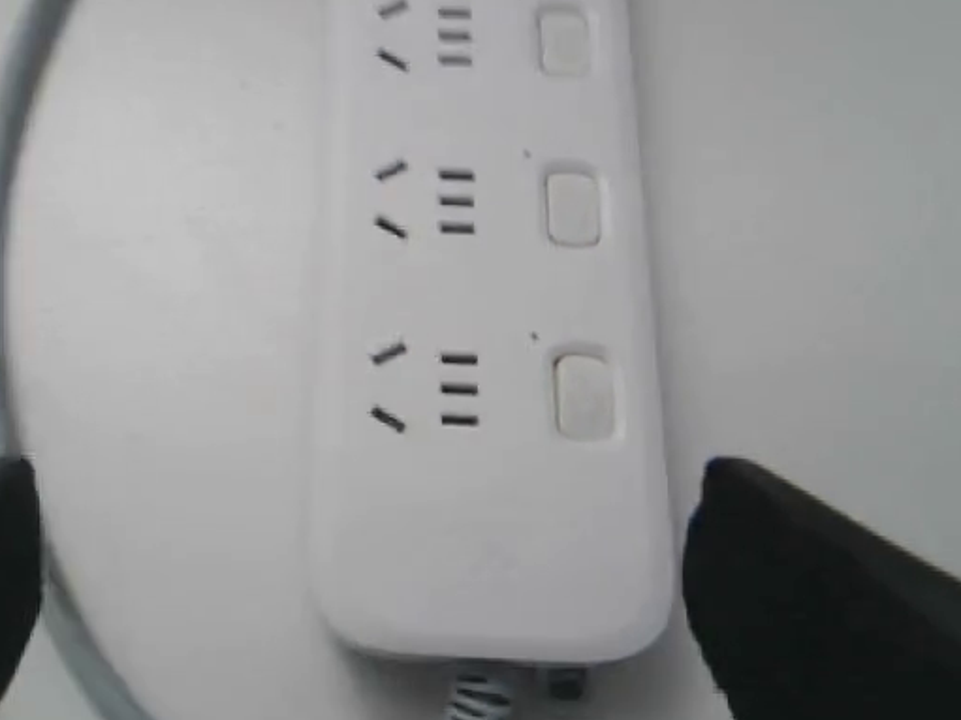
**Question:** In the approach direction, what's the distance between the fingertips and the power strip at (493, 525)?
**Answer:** about 5.5cm

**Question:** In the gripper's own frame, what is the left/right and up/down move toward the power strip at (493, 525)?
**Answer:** right by 2.4cm; down by 3.1cm

